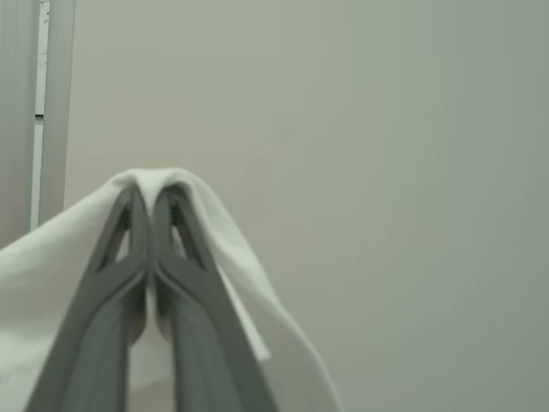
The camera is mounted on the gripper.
sensor-to-pixel column 17, row 27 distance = 45.5 cm
pixel column 432, row 21 to pixel column 402, row 103 straight line = 7.7 cm
pixel column 531, row 210 z distance from camera = 49.1 cm
measured distance pixel column 17, row 27 to pixel column 464, row 398 = 56.4 cm
pixel column 464, row 398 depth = 50.8 cm
straight-line distance pixel column 531, row 210 to pixel column 524, row 219 = 0.9 cm
